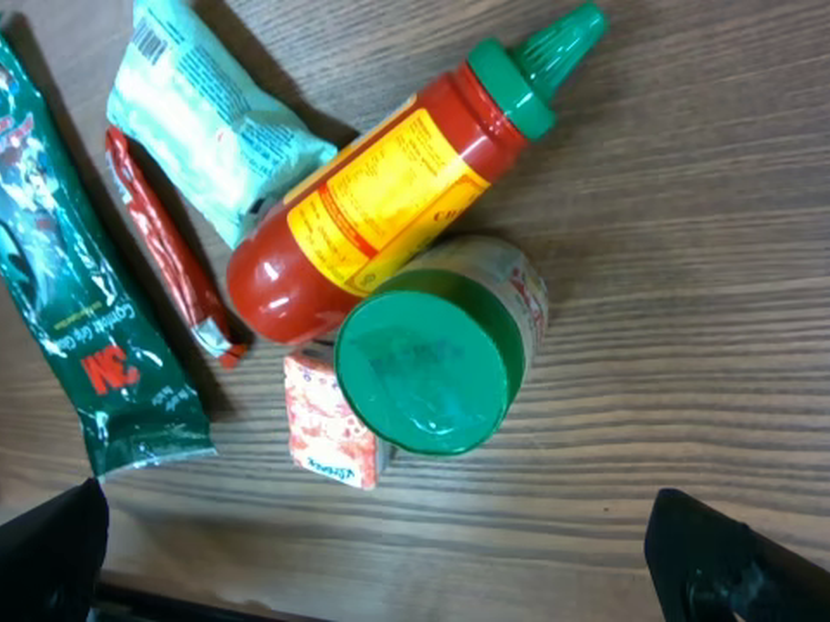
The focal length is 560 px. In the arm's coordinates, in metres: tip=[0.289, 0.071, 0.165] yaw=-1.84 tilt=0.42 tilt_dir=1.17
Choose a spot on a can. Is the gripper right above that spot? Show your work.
Can: pixel (441, 336)
Where the gripper would land: (521, 285)
Error right in the picture ≈ -0.019 m
Error up in the picture ≈ -0.009 m
Picture right, in the arm's axes = (cos(yaw), sin(yaw)) = (cos(-1.84), sin(-1.84)) = (-0.266, -0.964)
Picture up, in the arm's axes = (-sin(yaw), cos(yaw)) = (0.964, -0.266)
Move = error right × picture right + error up × picture up = -0.019 × (-0.266, -0.964) + (-0.009) × (0.964, -0.266) = (-0.004, 0.021) m
Target = tip + move = (0.289, 0.071) + (-0.004, 0.021) = (0.285, 0.092) m
Length of the move = √((-0.004)² + 0.021²) = 0.021 m
Lined up (within 0.02 m)? 0.021 ≥ 0.02, so no
